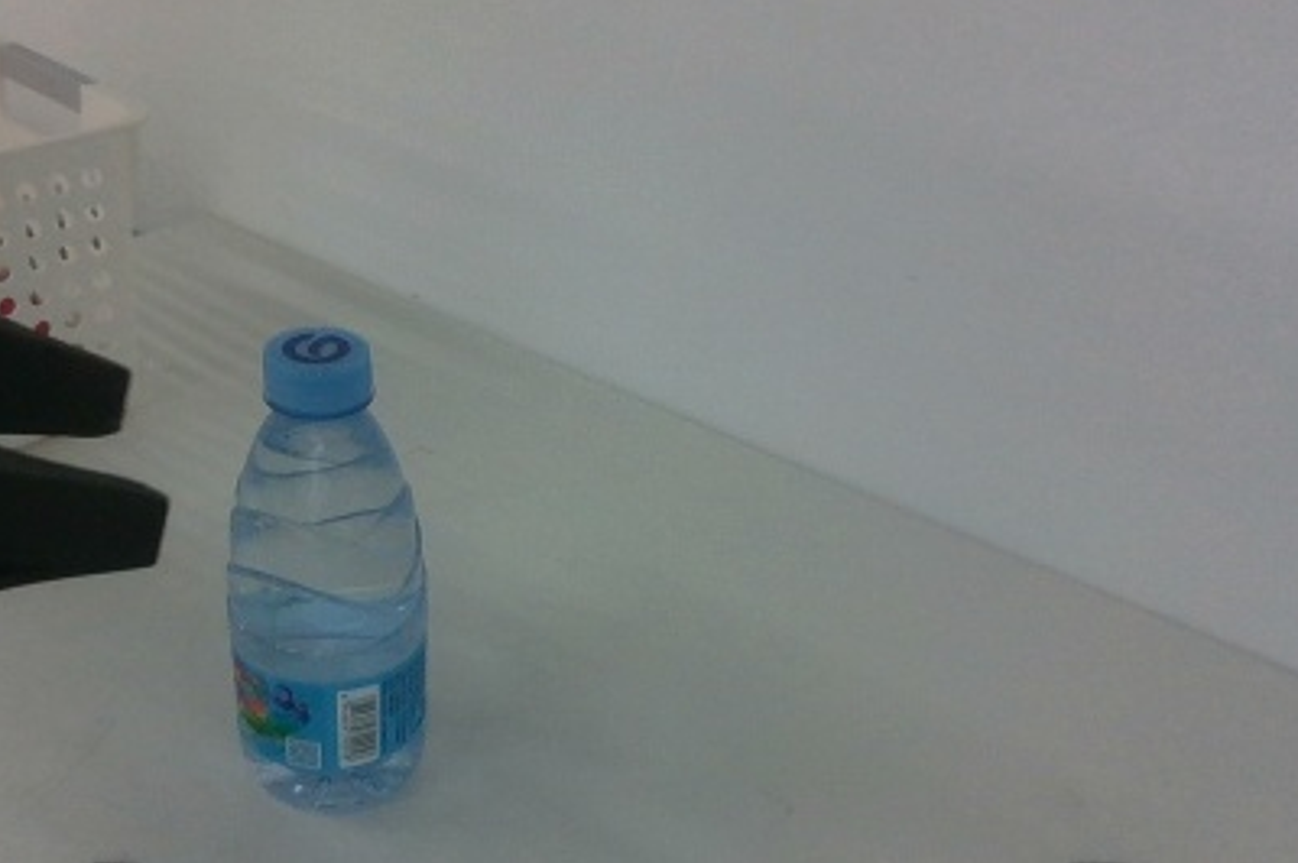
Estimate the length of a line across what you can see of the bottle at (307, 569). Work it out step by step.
Real span: about 6.1 cm
Endpoints: (228, 569), (423, 569)
Apparent span = 423 - 228 = 195 px
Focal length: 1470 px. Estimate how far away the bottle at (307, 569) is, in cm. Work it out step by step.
Depth = focal length * real span / apparent span = 1470 * 6.1 / 195 = 46.0 cm
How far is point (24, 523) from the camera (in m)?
0.356
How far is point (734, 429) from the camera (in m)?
0.745
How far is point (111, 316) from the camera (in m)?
0.685
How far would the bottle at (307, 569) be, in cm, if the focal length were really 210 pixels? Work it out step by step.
Depth = focal length * real span / apparent span = 210 * 6.1 / 195 = 6.6 cm
